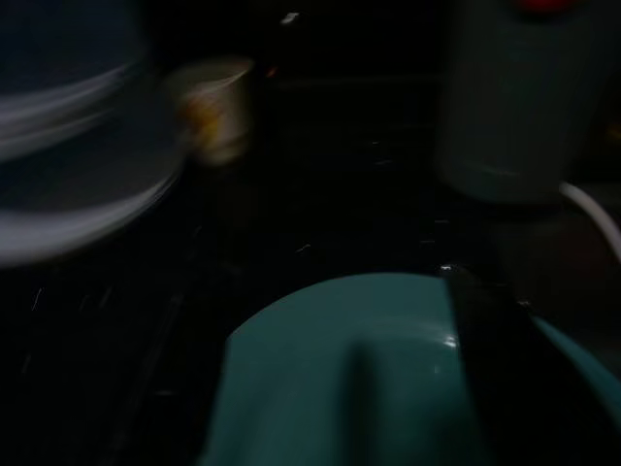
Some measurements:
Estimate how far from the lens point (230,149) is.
15.1 inches

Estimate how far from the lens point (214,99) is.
13.9 inches

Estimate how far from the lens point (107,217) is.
13.0 inches

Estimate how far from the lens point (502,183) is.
11.9 inches

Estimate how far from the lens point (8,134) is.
10.2 inches

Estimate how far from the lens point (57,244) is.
12.4 inches

